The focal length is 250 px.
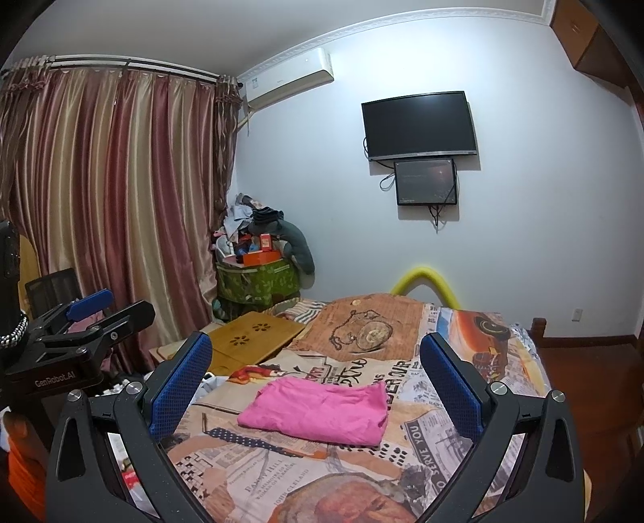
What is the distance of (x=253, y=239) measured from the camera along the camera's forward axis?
1.915 metres

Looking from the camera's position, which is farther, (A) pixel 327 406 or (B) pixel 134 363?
(B) pixel 134 363

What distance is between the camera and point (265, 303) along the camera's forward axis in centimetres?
175.3

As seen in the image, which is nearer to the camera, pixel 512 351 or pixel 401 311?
pixel 512 351

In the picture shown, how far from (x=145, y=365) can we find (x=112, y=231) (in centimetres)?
94.0

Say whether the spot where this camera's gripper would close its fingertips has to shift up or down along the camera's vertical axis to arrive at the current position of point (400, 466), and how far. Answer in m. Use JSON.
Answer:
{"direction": "down", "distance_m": 0.268}

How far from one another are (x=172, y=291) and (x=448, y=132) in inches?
84.28

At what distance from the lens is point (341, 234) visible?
1.824 metres

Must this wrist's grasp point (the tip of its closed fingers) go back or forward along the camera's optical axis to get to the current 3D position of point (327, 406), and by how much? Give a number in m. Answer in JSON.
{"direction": "forward", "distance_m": 0.285}

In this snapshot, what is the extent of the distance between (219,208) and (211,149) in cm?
57.1

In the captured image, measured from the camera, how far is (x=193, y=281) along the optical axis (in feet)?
5.740

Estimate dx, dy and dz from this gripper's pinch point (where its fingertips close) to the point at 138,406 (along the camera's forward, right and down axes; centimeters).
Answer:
(-6.9, -6.2, 1.2)

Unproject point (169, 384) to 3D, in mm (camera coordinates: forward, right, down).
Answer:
(76, -55, 45)

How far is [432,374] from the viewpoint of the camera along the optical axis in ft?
0.307

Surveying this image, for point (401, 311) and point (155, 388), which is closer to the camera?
point (155, 388)

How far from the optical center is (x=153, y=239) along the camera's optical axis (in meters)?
1.489

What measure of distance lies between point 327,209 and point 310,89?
3.457 ft

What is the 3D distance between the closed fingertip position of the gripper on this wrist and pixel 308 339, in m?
0.743

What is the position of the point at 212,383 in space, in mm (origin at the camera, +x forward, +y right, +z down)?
(622, -292, 335)

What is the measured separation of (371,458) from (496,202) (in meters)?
1.539

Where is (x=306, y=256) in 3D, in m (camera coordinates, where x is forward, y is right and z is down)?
(1.914, -0.053, -0.089)

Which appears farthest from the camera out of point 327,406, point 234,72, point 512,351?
point 234,72

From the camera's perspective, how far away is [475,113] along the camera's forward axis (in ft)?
3.603

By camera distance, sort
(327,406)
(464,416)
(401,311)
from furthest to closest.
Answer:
(401,311), (327,406), (464,416)

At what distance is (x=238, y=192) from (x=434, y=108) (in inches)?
73.40

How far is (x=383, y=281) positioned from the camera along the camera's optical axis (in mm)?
1726

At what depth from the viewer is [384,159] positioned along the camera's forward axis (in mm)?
1467
